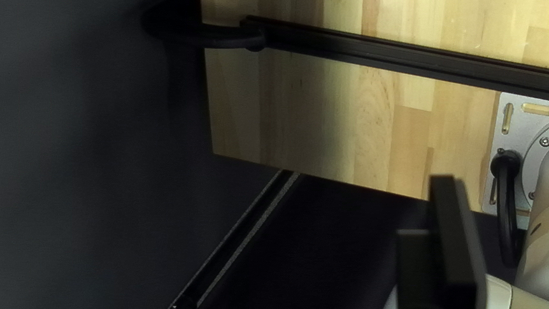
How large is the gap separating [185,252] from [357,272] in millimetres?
244

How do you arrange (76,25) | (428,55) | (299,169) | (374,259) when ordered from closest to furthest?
(428,55), (76,25), (299,169), (374,259)

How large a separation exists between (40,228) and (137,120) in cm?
16.0

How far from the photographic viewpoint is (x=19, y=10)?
1.837 ft

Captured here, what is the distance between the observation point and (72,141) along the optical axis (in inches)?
25.31

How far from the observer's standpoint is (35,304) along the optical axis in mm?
635

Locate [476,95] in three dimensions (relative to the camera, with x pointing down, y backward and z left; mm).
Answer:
(-51, -571, -175)

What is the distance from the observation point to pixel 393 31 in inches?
22.85

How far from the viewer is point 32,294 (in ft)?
2.056

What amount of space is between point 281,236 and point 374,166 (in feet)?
1.312

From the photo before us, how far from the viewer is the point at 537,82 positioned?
532mm

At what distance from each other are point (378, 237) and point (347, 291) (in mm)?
119

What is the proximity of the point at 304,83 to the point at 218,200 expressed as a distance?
13.59 inches

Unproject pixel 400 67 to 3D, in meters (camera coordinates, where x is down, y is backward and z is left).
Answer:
(-0.075, -0.580, -0.109)

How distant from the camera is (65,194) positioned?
25.34 inches

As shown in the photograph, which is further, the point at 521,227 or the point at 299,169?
the point at 299,169

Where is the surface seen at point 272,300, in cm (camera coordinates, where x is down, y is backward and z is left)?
(19.9, -92.1, 0.1)

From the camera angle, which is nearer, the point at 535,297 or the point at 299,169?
the point at 535,297

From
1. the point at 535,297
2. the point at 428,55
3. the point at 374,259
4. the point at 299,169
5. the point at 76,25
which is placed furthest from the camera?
the point at 374,259

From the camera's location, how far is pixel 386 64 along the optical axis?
58.4 centimetres

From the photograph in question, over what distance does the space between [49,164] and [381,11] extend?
0.314m

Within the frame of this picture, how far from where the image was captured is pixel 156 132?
30.32 inches

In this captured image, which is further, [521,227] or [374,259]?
[374,259]
